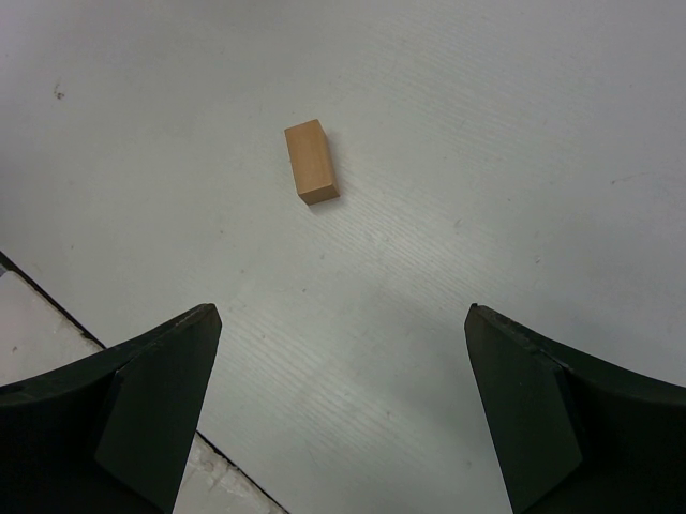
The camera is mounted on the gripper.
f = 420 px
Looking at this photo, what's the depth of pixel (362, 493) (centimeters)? 25.8 cm, roughly.
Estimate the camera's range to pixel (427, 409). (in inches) Somewhere near 10.2 in.
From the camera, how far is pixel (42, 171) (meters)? Pixel (42, 171) sits about 0.360 m away.
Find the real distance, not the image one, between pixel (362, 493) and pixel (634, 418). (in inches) It comes to 9.2 in.
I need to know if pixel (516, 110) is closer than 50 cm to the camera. Yes
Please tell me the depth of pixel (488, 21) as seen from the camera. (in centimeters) Maybe 29.8 cm.
